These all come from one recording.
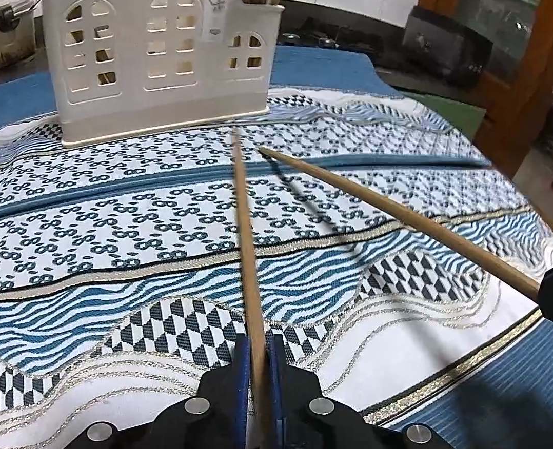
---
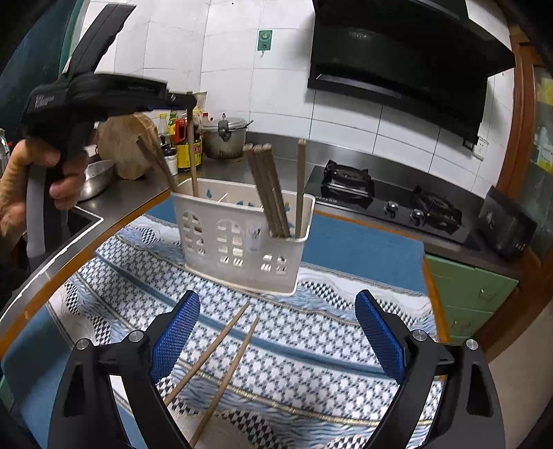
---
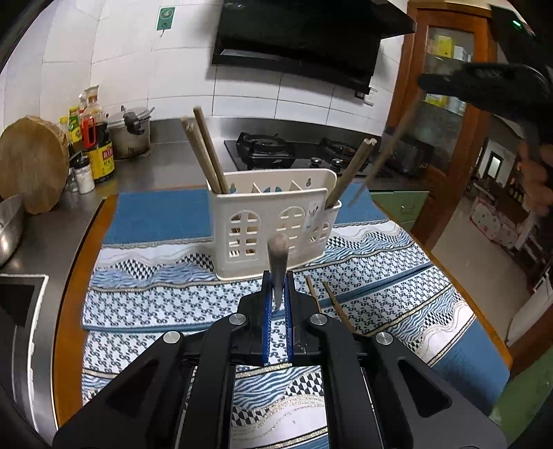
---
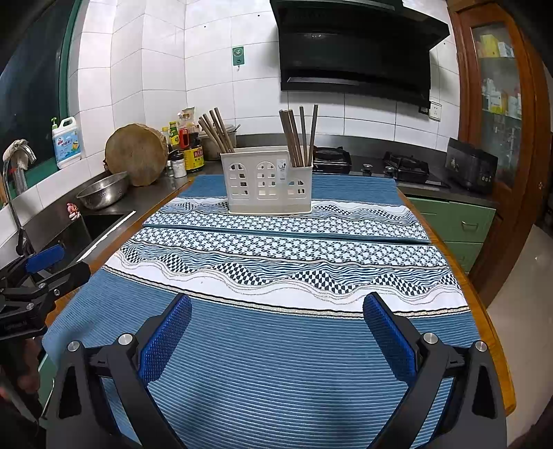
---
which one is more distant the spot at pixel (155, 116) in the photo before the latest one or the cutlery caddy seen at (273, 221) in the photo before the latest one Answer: the spot at pixel (155, 116) in the photo before the latest one
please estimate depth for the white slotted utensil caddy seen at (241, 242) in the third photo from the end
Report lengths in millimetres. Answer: 274 mm
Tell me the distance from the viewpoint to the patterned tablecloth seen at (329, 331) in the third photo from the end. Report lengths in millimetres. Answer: 269 mm
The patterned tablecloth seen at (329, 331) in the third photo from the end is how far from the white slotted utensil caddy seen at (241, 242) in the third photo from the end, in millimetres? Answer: 173 mm
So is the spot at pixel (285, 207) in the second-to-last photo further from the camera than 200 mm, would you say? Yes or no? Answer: yes
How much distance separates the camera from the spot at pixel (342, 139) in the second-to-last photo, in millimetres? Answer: 1222 mm
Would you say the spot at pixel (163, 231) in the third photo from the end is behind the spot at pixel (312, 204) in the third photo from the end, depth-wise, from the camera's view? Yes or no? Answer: yes
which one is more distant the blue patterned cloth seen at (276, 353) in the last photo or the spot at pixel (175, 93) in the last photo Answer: the spot at pixel (175, 93) in the last photo
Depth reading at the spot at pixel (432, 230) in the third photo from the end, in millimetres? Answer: 609 mm
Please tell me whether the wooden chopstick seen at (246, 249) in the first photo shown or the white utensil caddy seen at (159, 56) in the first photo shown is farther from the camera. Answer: the white utensil caddy
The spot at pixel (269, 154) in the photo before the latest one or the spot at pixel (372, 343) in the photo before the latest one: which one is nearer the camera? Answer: the spot at pixel (372, 343) in the photo before the latest one
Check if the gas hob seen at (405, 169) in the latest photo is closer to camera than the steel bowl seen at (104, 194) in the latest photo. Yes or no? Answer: no
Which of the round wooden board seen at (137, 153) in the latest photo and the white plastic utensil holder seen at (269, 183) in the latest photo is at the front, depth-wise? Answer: the white plastic utensil holder
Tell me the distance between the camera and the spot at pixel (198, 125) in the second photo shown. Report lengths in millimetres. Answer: 741 mm
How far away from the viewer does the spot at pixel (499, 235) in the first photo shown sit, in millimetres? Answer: 222 mm
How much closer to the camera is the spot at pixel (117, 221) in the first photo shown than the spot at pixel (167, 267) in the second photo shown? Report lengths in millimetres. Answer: 173 mm
